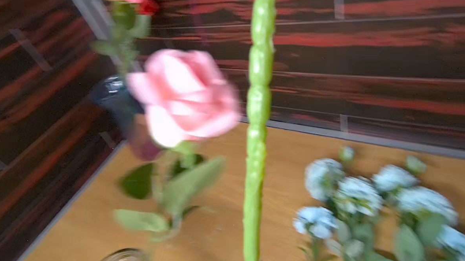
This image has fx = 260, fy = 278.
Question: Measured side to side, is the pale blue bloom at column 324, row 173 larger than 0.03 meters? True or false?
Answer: True

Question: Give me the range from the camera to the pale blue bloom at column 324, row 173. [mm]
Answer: Around 509 millimeters

